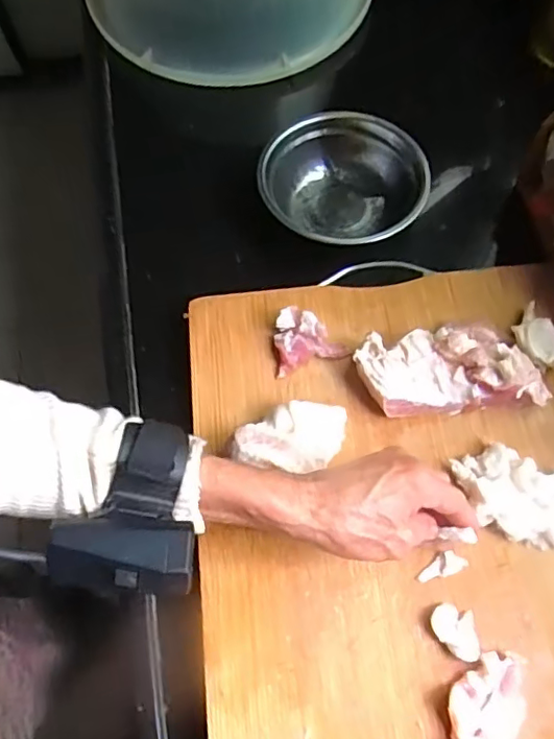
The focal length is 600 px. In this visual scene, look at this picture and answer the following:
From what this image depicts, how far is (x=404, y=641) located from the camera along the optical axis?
1.285ft

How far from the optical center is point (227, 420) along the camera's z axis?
18.44 inches

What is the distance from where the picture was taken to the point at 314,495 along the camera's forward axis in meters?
0.336

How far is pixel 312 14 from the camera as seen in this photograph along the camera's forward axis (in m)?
0.626

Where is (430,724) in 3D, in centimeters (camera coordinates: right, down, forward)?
(9.7, 22.5, 36.9)

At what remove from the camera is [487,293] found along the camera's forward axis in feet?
1.633

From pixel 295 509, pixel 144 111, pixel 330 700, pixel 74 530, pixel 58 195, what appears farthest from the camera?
pixel 58 195

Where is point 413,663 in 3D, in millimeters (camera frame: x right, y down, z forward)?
(90, 194, 386)

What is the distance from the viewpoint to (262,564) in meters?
0.417

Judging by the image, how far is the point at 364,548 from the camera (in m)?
0.335

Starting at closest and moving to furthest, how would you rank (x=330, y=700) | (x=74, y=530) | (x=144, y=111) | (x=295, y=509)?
(x=74, y=530) → (x=295, y=509) → (x=330, y=700) → (x=144, y=111)

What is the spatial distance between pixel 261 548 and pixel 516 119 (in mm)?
751

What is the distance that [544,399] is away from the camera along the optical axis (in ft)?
1.461

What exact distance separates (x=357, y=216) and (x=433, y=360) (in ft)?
0.631

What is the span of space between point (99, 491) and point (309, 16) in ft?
1.783

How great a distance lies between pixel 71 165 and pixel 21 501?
5.148 feet

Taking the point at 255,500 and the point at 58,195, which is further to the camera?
the point at 58,195

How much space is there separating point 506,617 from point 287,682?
0.503ft

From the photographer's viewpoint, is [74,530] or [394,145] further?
[394,145]

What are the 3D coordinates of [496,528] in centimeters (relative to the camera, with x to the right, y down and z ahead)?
(15.6, 11.3, 41.5)

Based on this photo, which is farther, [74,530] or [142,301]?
[142,301]

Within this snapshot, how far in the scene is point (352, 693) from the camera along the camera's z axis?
379 millimetres

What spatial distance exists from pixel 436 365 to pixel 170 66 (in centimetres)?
44.8
